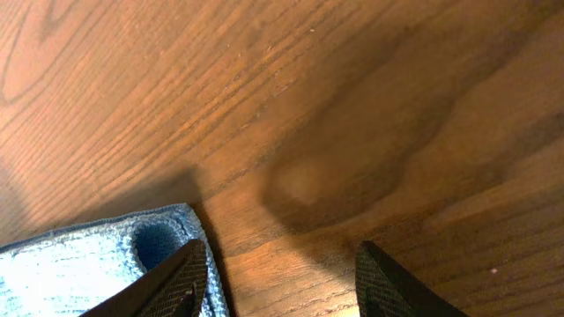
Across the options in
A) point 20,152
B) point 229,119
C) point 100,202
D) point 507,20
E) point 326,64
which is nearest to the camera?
point 507,20

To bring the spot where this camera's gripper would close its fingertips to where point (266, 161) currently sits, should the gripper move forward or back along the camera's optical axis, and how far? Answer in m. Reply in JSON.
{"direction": "forward", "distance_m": 0.024}

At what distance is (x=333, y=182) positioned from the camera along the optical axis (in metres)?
0.104

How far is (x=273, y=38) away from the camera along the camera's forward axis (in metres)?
0.119

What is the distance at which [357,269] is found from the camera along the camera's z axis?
0.094m

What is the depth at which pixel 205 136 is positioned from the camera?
13.7cm

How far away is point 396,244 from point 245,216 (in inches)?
2.41

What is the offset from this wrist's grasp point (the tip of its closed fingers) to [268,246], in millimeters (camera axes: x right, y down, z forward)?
(-4, 2, 22)

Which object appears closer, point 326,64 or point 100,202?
point 326,64

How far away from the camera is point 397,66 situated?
0.095 metres

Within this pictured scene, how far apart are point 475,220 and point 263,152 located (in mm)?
77

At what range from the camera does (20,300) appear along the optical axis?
0.224 meters

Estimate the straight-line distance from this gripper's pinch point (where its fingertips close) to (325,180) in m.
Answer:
0.033

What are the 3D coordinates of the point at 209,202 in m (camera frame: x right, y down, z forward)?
(-0.033, 0.021, 0.134)

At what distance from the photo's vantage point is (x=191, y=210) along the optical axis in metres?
0.137

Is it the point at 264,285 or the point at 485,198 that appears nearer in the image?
the point at 485,198

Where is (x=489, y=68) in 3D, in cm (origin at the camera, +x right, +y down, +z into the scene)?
(6.1, -2.6, 8.2)

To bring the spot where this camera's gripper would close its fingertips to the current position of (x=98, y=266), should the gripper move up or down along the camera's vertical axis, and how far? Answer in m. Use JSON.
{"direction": "down", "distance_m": 0.025}

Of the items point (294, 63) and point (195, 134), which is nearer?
point (294, 63)

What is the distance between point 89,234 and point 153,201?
0.041m

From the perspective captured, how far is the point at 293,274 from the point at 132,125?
125 mm

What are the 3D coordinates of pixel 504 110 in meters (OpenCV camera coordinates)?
(0.064, -0.013, 0.080)

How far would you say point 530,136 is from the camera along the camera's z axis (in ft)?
0.253

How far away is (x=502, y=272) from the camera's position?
0.259 feet

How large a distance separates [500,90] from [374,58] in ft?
0.125

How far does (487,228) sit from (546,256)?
0.54 inches

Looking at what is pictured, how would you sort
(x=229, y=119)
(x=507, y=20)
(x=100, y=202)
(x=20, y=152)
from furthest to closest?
(x=20, y=152) → (x=100, y=202) → (x=229, y=119) → (x=507, y=20)
